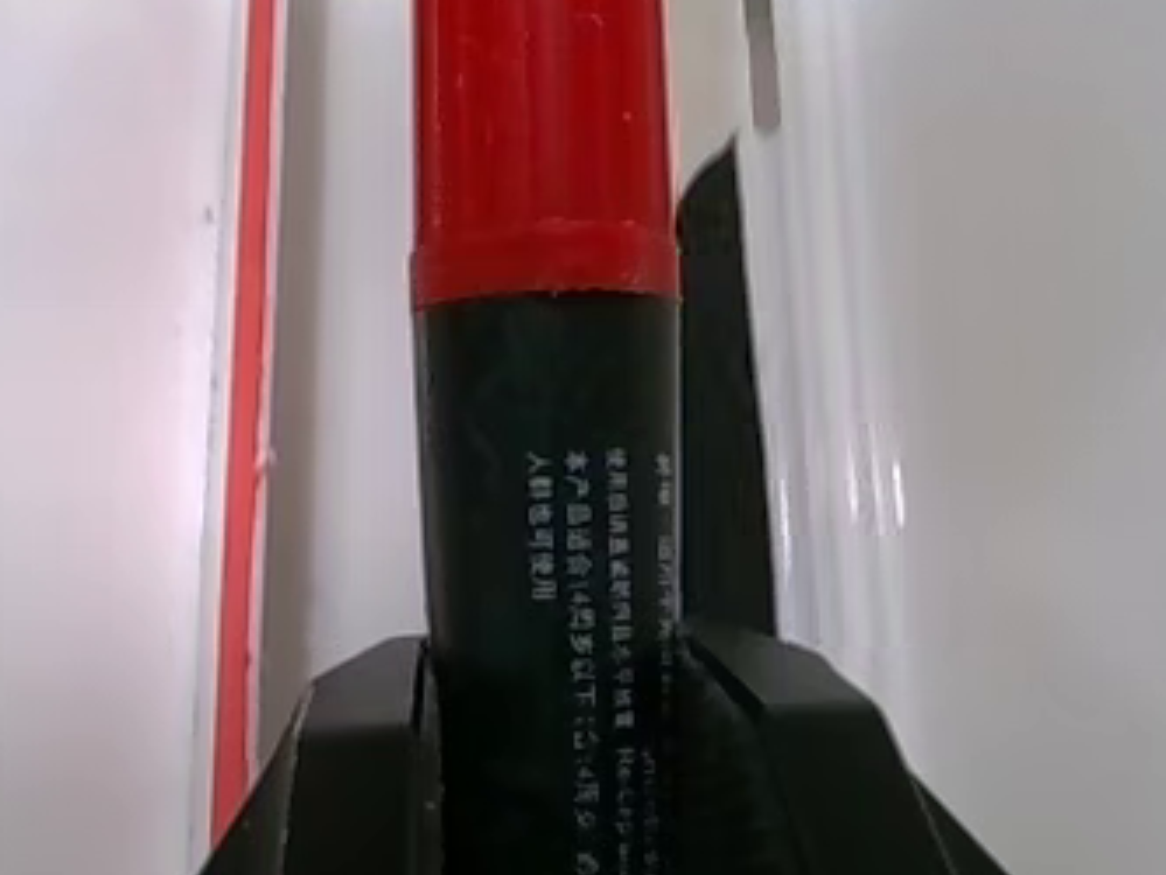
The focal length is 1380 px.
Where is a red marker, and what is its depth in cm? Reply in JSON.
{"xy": [540, 85], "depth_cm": 8.5}
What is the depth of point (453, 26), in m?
0.09
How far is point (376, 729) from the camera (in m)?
0.08
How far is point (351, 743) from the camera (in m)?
0.07
